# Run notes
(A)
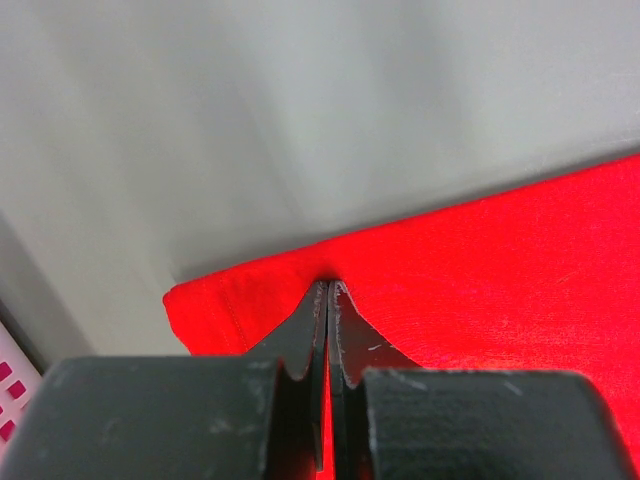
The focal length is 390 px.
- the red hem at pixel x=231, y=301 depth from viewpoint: 6.1 in
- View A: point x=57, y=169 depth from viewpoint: 6.0 in
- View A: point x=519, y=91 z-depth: 4.6 in
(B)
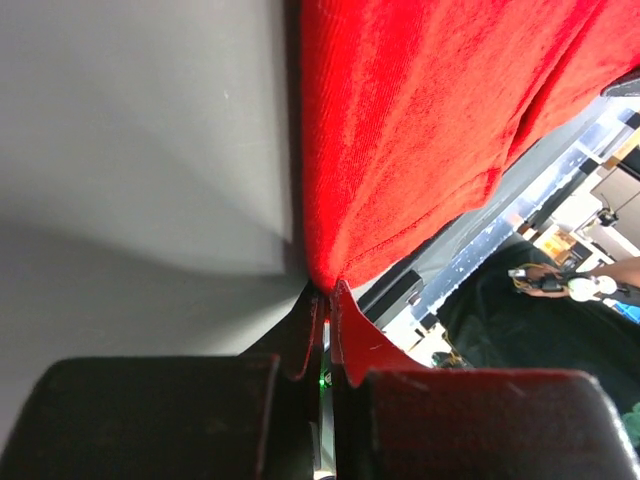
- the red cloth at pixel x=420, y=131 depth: 4.2 in
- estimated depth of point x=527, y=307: 35.4 in
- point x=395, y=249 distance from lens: 6.6 in
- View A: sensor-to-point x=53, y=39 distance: 5.3 in
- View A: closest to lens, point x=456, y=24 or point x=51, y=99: point x=456, y=24
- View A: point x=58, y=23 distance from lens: 5.2 in
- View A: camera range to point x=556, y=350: 5.7 in
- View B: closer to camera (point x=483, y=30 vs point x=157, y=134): point x=157, y=134
